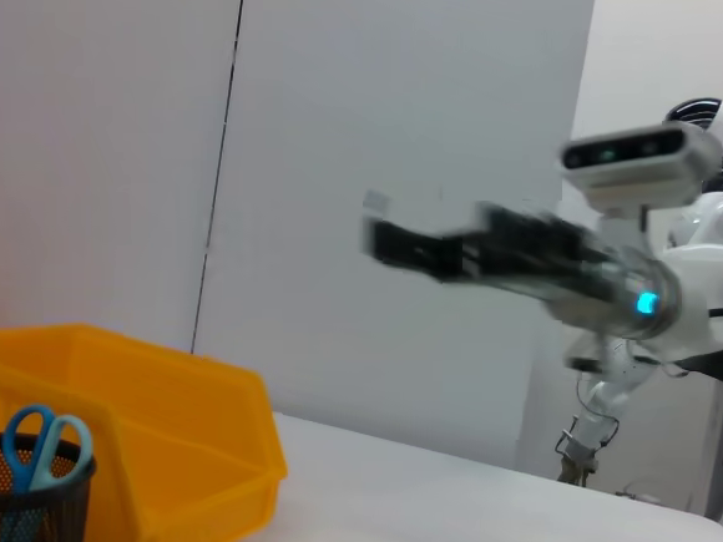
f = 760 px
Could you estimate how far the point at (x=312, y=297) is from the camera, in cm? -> Approx. 87.3cm.
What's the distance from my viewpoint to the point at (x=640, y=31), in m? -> Approx. 2.377m.
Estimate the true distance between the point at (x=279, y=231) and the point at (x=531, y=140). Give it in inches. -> Approx. 11.8in.
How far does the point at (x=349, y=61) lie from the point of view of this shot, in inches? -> Approx. 33.4in.
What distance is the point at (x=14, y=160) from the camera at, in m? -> Approx. 0.561m.
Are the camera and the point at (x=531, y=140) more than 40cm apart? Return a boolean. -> True
